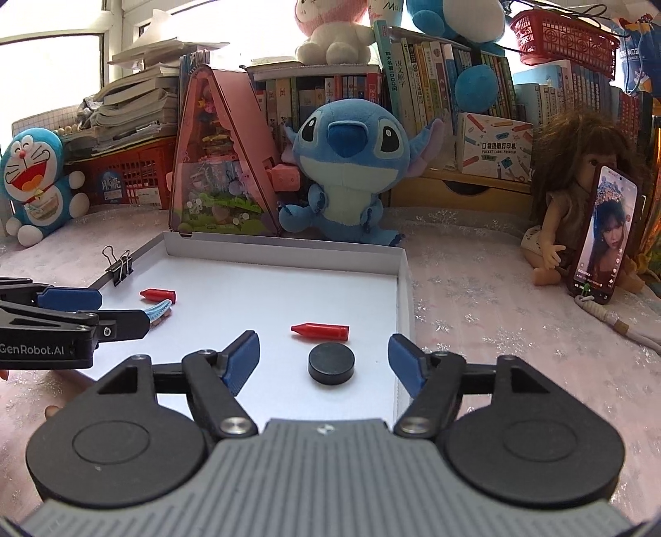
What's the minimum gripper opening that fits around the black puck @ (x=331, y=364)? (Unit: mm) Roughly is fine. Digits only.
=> 32
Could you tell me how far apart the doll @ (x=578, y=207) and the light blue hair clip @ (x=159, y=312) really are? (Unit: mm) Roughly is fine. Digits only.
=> 498
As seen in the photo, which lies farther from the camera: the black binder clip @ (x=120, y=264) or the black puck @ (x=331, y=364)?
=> black binder clip
